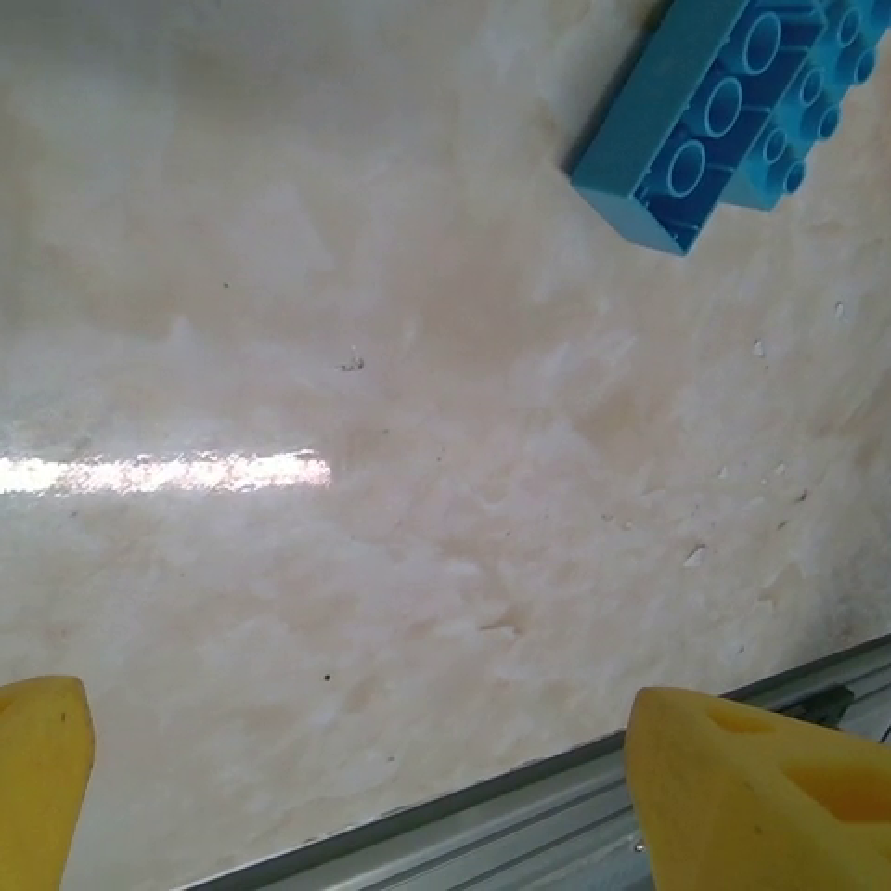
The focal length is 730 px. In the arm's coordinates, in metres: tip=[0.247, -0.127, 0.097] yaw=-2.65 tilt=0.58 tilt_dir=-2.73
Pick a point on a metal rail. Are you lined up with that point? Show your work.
Metal rail: pixel (609, 836)
Spot straight below the gripper: (142, 452)
Error right in the picture ≈ 0.234 m
Error up in the picture ≈ -0.326 m
Picture right, in the arm's axes = (cos(yaw), sin(yaw)) = (cos(-2.65), sin(-2.65)) = (-0.882, -0.472)
Picture up, in the arm's axes = (-sin(yaw), cos(yaw)) = (0.472, -0.882)
Move = error right × picture right + error up × picture up = 0.234 × (-0.882, -0.472) + (-0.326) × (0.472, -0.882) = (-0.360, 0.177) m
Target = tip + move = (0.247, -0.127) + (-0.360, 0.177) = (-0.113, 0.050) m
Distance to move = √((-0.360)² + 0.177²) = 0.401 m
Lined up (within 0.02 m)? 0.401 ≥ 0.02, so no
